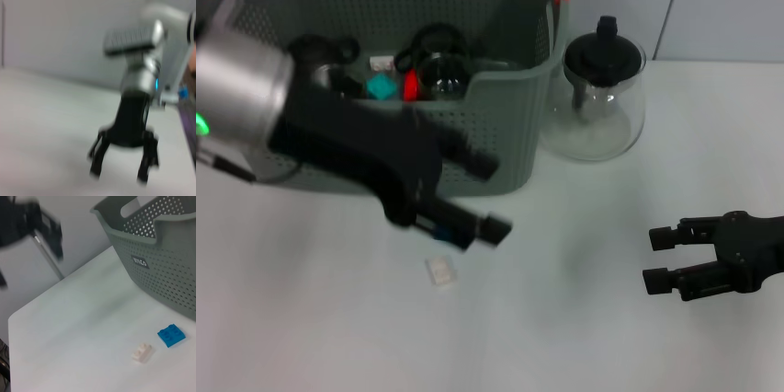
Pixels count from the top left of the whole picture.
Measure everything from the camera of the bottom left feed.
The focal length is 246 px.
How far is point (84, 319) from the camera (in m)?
0.567
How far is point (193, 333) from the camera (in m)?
0.380
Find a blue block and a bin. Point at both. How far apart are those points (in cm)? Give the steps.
Blue block: pixel (170, 335), depth ~ 38.5 cm
Bin: pixel (166, 257), depth ~ 32.3 cm
Gap in the image plane ~ 11.4 cm
Depth gap = 38.5 - 32.3 = 6.2 cm
Distance = sqrt(gap in the image plane**2 + depth gap**2) = sqrt(11.4**2 + 6.2**2) = 13.0 cm
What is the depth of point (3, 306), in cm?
83.9
